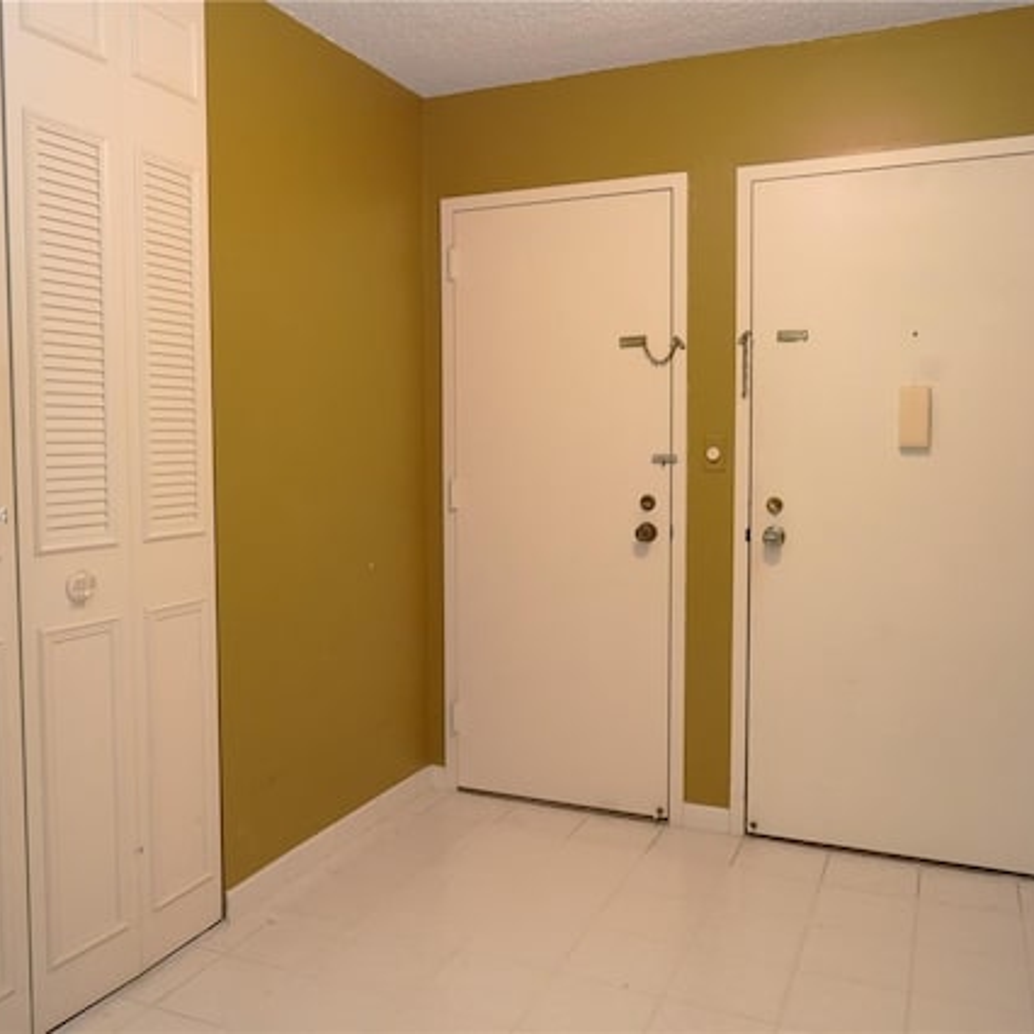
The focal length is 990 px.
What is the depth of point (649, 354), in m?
3.225
